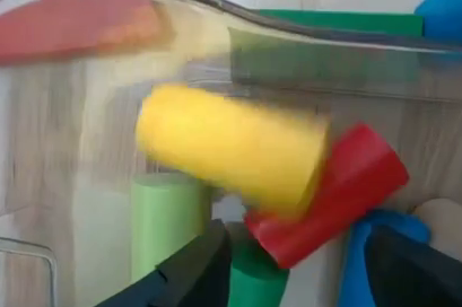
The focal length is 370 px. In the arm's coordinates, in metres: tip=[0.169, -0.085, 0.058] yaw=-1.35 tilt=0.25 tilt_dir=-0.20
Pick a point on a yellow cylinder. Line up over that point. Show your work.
Yellow cylinder: pixel (232, 148)
Spot straight below the gripper: (287, 226)
Error right in the image ~ -0.019 m
Error up in the image ~ 0.028 m
Image right, in the arm's axes = (cos(yaw), sin(yaw)) = (cos(-1.35), sin(-1.35)) = (0.219, -0.976)
Image up, in the arm's axes = (-sin(yaw), cos(yaw)) = (0.976, 0.219)
Move = error right * image right + error up * image up = -0.019 * (0.219, -0.976) + 0.028 * (0.976, 0.219) = (0.023, 0.025) m
Goal = tip + move = (0.169, -0.085) + (0.023, 0.025) = (0.192, -0.060) m
Distance to move = sqrt(0.023**2 + 0.025**2) = 0.034 m
Lined up to begin with (within 0.02 m)? 0.034 >= 0.02, so no
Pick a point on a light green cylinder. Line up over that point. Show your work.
Light green cylinder: pixel (167, 219)
Spot straight below the gripper: (287, 226)
Error right in the image ~ -0.042 m
Error up in the image ~ 0.002 m
Image right, in the arm's axes = (cos(yaw), sin(yaw)) = (cos(-1.35), sin(-1.35)) = (0.219, -0.976)
Image up, in the arm's axes = (-sin(yaw), cos(yaw)) = (0.976, 0.219)
Move = error right * image right + error up * image up = -0.042 * (0.219, -0.976) + 0.002 * (0.976, 0.219) = (-0.007, 0.041) m
Goal = tip + move = (0.169, -0.085) + (-0.007, 0.041) = (0.162, -0.044) m
Distance to move = sqrt((-0.007)**2 + 0.041**2) = 0.042 m
Lined up to begin with (within 0.02 m)? 0.042 >= 0.02, so no
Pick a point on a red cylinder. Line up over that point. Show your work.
Red cylinder: pixel (333, 193)
Spot straight below the gripper: (287, 226)
Error right in the image ~ 0.015 m
Error up in the image ~ 0.012 m
Image right, in the arm's axes = (cos(yaw), sin(yaw)) = (cos(-1.35), sin(-1.35)) = (0.219, -0.976)
Image up, in the arm's axes = (-sin(yaw), cos(yaw)) = (0.976, 0.219)
Move = error right * image right + error up * image up = 0.015 * (0.219, -0.976) + 0.012 * (0.976, 0.219) = (0.015, -0.012) m
Goal = tip + move = (0.169, -0.085) + (0.015, -0.012) = (0.184, -0.097) m
Distance to move = sqrt(0.015**2 + (-0.012)**2) = 0.019 m
Lined up to begin with (within 0.02 m)? 0.019 < 0.02, so yes
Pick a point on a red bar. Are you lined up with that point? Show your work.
Red bar: pixel (57, 25)
Spot straight below the gripper: (287, 226)
Error right in the image ~ -0.079 m
Error up in the image ~ 0.070 m
Image right, in the arm's axes = (cos(yaw), sin(yaw)) = (cos(-1.35), sin(-1.35)) = (0.219, -0.976)
Image up, in the arm's axes = (-sin(yaw), cos(yaw)) = (0.976, 0.219)
Move = error right * image right + error up * image up = -0.079 * (0.219, -0.976) + 0.070 * (0.976, 0.219) = (0.051, 0.092) m
Goal = tip + move = (0.169, -0.085) + (0.051, 0.092) = (0.220, 0.007) m
Distance to move = sqrt(0.051**2 + 0.092**2) = 0.105 m
Lined up (within 0.02 m)? 0.105 >= 0.02, so no
